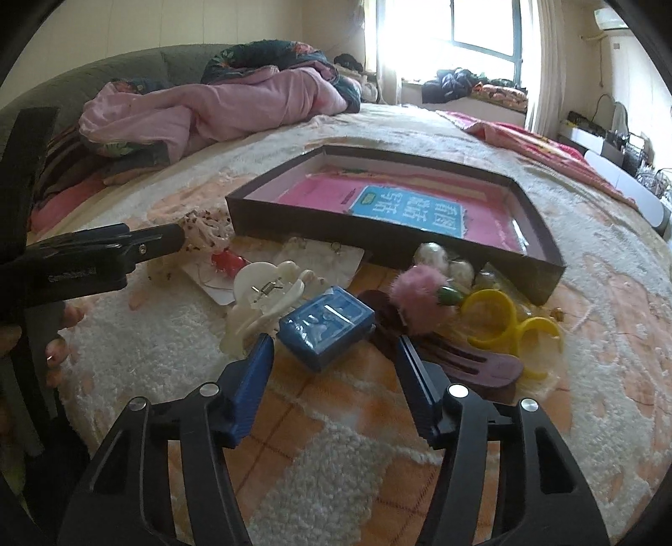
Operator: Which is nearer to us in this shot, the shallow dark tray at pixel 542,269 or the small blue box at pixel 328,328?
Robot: The small blue box
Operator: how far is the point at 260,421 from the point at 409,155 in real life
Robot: 0.372 m
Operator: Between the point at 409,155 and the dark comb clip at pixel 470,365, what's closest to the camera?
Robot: The dark comb clip at pixel 470,365
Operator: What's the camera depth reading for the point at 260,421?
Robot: 0.109 m
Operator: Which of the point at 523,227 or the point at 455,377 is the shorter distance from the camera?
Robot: The point at 455,377
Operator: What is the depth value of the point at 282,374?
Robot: 0.127 m
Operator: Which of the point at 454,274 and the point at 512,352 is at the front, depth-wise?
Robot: The point at 512,352
